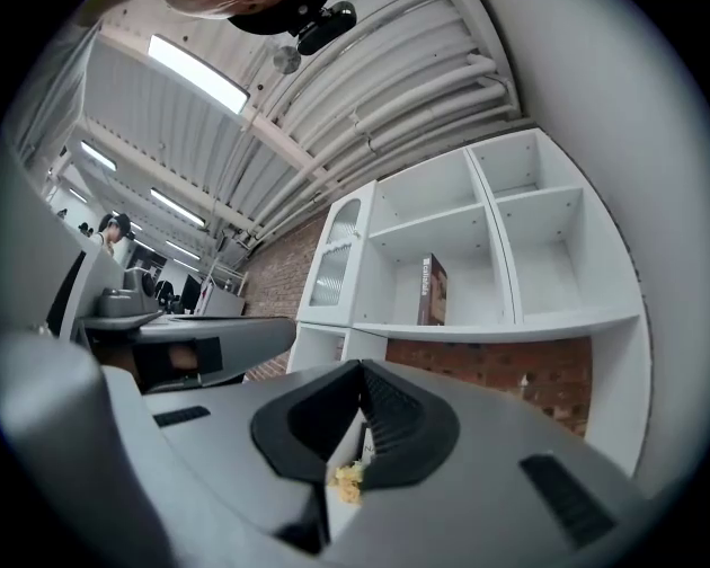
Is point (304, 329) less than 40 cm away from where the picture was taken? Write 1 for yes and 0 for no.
0
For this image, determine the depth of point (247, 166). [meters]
1.707 m from the camera.
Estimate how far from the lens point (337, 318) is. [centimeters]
Point (337, 318) sits about 52.2 cm away.
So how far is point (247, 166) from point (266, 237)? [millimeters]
Best guess: 1083 mm.
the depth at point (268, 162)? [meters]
Close to 1.659 m.
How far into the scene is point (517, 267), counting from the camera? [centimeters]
43.6 cm or so.
